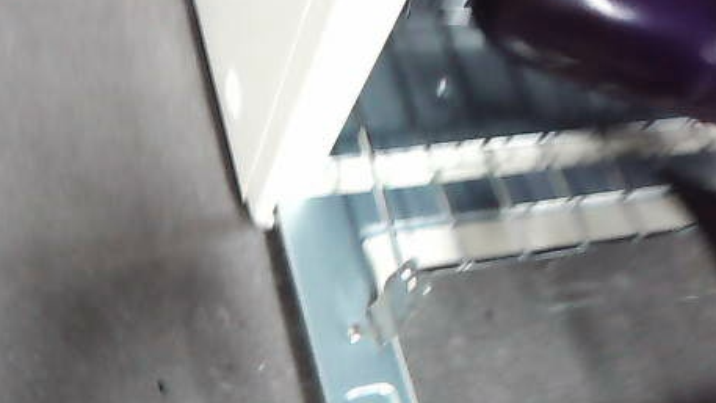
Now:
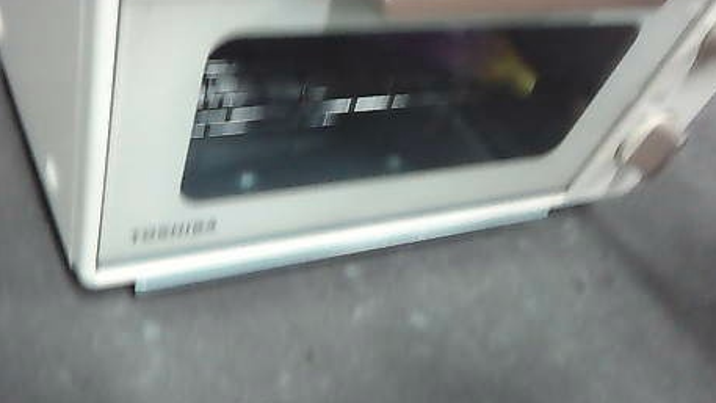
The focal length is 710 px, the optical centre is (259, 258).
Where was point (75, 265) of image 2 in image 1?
[250, 205]
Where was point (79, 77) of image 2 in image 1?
[302, 12]
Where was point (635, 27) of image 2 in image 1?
out of view
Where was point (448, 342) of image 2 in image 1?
[651, 316]
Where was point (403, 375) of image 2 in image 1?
[592, 352]
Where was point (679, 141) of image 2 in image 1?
out of view
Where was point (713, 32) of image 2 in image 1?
out of view
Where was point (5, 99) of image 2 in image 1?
out of view
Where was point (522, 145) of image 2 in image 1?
out of view
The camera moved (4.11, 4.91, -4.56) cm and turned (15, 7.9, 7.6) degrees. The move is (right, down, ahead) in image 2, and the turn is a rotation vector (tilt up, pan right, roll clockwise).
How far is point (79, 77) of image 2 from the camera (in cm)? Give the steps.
Same point in image 1: (302, 12)
Lens distortion: small
Without the rotation = (302, 12) rotated by (-15, -7.9, -7.6) degrees = (185, 209)
Disparity in y = 209 − 77 = 132 px
Pixels from centre = 209 − 258 = -49 px
Depth = (focal length × move down − pixels from centre × move ahead) / disparity = (710 × 4.91 − (-49) × (-4.56)) / 132 = (3486.1 − 223.44) / 132 = 3262.66 / 132 = 24.7 cm
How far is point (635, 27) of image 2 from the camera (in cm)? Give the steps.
Same point in image 1: out of view, so can't triangulate
Estimated depth ≈ 33.1 cm
